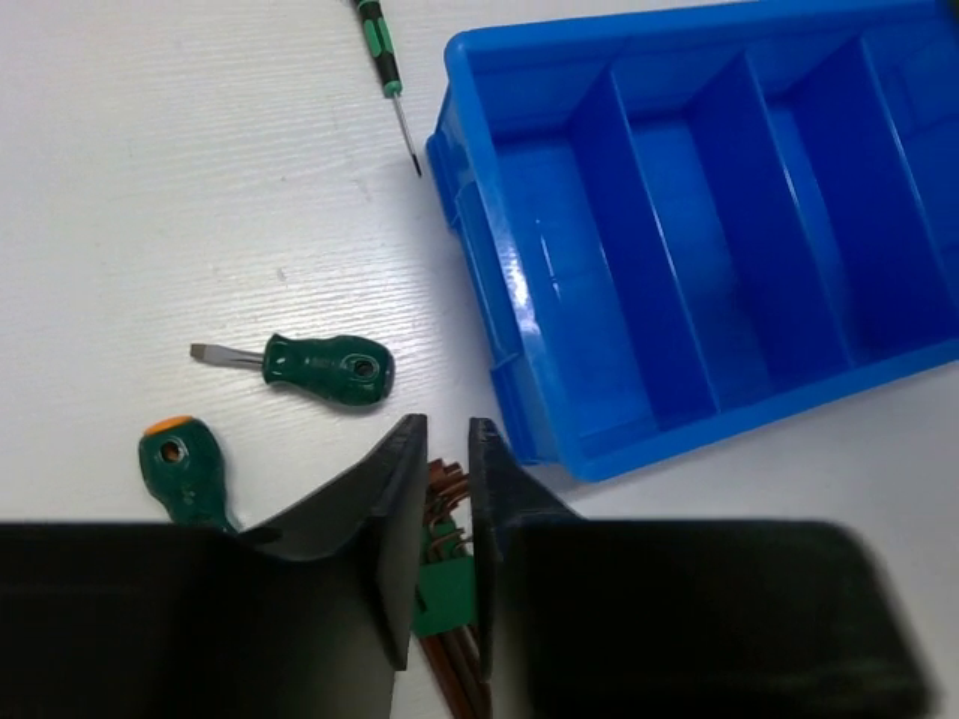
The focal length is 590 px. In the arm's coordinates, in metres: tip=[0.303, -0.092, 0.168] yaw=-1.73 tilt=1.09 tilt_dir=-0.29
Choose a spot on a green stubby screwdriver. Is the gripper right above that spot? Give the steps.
Green stubby screwdriver: at (322, 364)
Where the gripper would land: (382, 453)
Error right in the image ≈ -0.032 m
Error up in the image ≈ 0.038 m
Image right, in the arm's axes = (cos(yaw), sin(yaw)) = (cos(-1.73), sin(-1.73)) = (-0.159, -0.987)
Image up, in the arm's axes = (-sin(yaw), cos(yaw)) = (0.987, -0.159)
Move = error right × image right + error up × image up = -0.032 × (-0.159, -0.987) + 0.038 × (0.987, -0.159) = (0.043, 0.026) m
Target = tip + move = (0.303, -0.092) + (0.043, 0.026) = (0.346, -0.066) m
Distance to move = √(0.043² + 0.026²) = 0.050 m
Lined up (within 0.02 m)? 0.050 ≥ 0.02, so no
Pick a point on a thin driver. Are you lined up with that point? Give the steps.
Thin driver: at (387, 75)
Where the gripper would land: (382, 453)
Error right in the image ≈ -0.006 m
Error up in the image ≈ 0.205 m
Image right, in the arm's axes = (cos(yaw), sin(yaw)) = (cos(-1.73), sin(-1.73)) = (-0.159, -0.987)
Image up, in the arm's axes = (-sin(yaw), cos(yaw)) = (0.987, -0.159)
Move = error right × image right + error up × image up = -0.006 × (-0.159, -0.987) + 0.205 × (0.987, -0.159) = (0.203, -0.027) m
Target = tip + move = (0.303, -0.092) + (0.203, -0.027) = (0.506, -0.119) m
Distance to move = √(0.203² + (-0.027)²) = 0.205 m
Lined up (within 0.02 m)? 0.205 ≥ 0.02, so no
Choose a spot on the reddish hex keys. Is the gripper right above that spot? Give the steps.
Reddish hex keys: at (442, 592)
Where the gripper would land: (382, 453)
Error right in the image ≈ 0.029 m
Error up in the image ≈ -0.066 m
Image right, in the arm's axes = (cos(yaw), sin(yaw)) = (cos(-1.73), sin(-1.73)) = (-0.159, -0.987)
Image up, in the arm's axes = (-sin(yaw), cos(yaw)) = (0.987, -0.159)
Move = error right × image right + error up × image up = 0.029 × (-0.159, -0.987) + (-0.066) × (0.987, -0.159) = (-0.070, -0.018) m
Target = tip + move = (0.303, -0.092) + (-0.070, -0.018) = (0.233, -0.110) m
Distance to move = √((-0.070)² + (-0.018)²) = 0.072 m
Lined up (within 0.02 m)? 0.072 ≥ 0.02, so no
